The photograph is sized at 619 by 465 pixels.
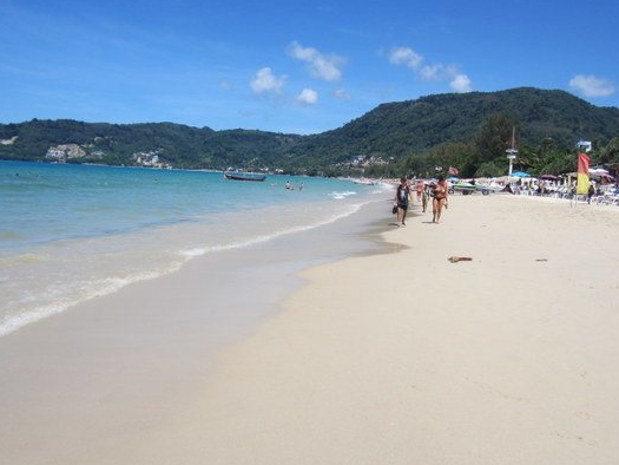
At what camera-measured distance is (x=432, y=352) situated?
4.21 meters

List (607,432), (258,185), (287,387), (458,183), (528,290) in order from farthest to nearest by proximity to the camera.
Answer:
1. (258,185)
2. (458,183)
3. (528,290)
4. (287,387)
5. (607,432)

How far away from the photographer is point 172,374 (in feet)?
12.7

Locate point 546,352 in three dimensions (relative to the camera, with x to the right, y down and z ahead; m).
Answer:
(2.11, 1.07, 4.15)

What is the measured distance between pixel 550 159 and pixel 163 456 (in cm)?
7774

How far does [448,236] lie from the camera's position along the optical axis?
1307 centimetres

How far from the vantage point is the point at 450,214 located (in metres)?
22.2

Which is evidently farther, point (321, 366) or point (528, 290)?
point (528, 290)

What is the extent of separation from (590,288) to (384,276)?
2.93 m

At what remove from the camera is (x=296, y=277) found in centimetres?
779

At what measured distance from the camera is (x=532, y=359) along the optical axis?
13.1 ft

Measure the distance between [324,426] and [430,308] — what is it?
2.96 meters

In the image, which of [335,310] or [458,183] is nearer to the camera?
[335,310]

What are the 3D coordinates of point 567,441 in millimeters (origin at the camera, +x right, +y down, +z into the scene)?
(1532, 1242, 2758)

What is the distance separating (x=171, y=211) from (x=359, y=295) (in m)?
17.1

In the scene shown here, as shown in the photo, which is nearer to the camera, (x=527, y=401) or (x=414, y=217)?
(x=527, y=401)

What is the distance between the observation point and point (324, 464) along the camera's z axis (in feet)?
8.58

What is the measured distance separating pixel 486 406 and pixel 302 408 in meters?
1.25

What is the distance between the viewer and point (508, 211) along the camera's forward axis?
24095mm

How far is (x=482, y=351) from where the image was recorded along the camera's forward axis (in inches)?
166

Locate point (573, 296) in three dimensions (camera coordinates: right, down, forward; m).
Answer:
(3.41, 0.83, 5.97)

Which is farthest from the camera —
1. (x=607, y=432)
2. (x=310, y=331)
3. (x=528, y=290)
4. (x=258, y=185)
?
(x=258, y=185)

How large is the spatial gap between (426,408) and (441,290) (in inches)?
135
